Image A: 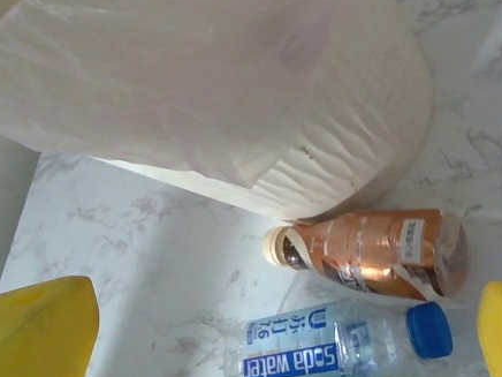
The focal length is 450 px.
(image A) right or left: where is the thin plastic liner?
left
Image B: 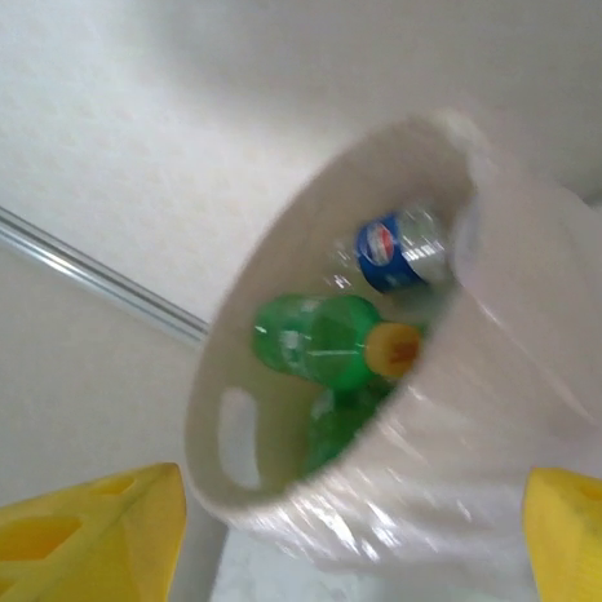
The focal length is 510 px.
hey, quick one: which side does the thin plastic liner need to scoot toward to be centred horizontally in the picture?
left
